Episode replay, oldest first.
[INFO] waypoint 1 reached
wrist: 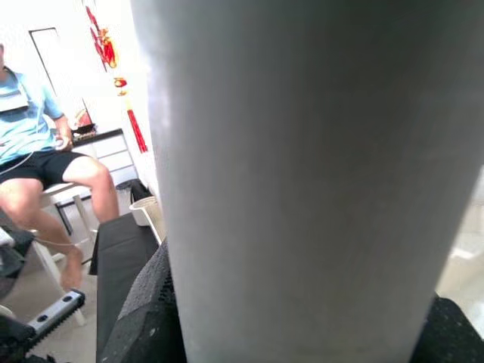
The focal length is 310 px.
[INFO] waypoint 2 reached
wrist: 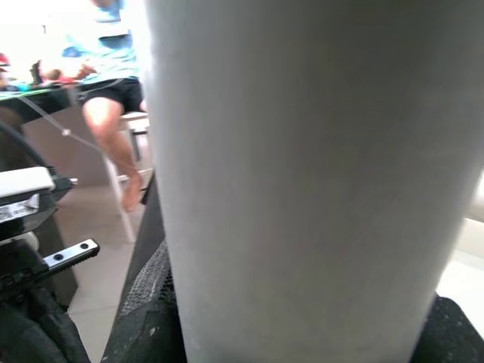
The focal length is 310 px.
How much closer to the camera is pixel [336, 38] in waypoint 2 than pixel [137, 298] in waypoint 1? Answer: 0.024 m
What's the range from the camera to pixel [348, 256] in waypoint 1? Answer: 0.053 m
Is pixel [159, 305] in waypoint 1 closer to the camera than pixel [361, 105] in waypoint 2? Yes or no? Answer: no
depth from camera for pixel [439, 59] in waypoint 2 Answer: 0.043 m
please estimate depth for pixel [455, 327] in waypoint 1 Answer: 0.063 m
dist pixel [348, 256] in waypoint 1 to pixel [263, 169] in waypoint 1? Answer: 0.022 m
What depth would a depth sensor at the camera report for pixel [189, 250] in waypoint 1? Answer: 0.061 m
